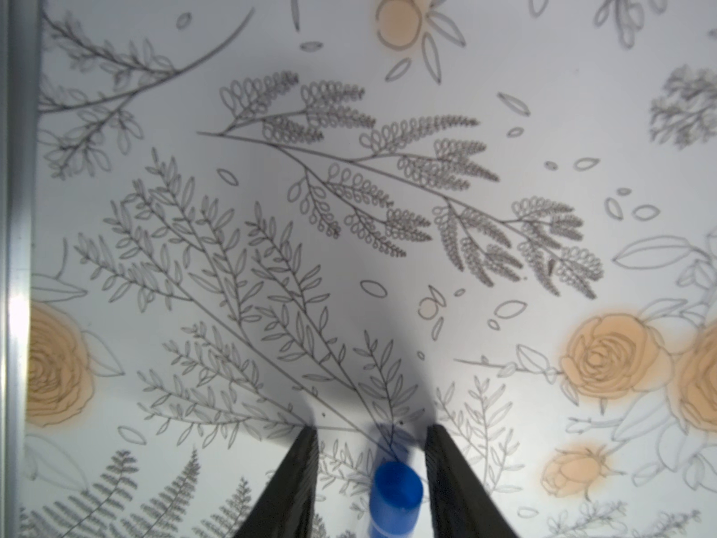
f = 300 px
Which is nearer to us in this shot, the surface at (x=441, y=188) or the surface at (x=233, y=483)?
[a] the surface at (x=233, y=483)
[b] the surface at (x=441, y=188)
b

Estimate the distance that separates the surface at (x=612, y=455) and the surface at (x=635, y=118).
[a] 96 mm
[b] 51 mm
a

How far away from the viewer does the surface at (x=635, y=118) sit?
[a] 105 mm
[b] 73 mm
b

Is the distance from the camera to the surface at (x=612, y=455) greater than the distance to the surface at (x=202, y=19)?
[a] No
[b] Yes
b

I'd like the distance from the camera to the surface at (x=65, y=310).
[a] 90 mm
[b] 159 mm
a

